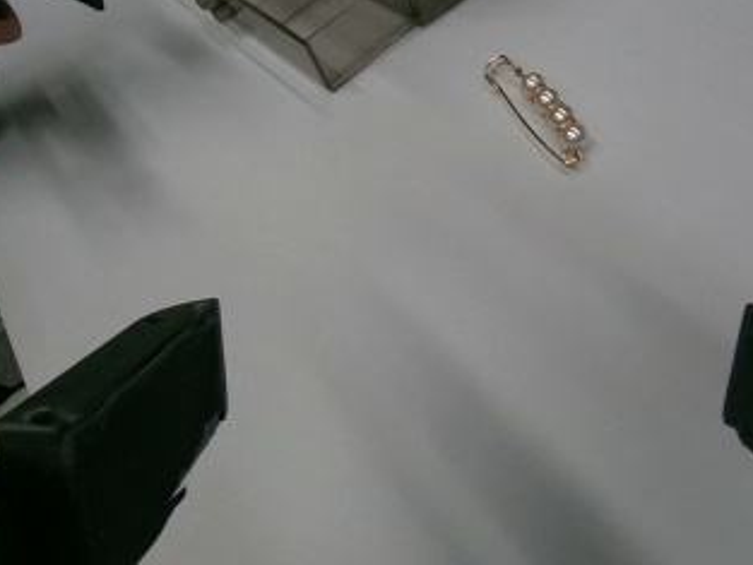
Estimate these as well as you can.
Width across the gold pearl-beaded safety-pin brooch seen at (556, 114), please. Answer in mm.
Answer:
around 19 millimetres
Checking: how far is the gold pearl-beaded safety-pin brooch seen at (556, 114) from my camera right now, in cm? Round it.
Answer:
around 22 centimetres
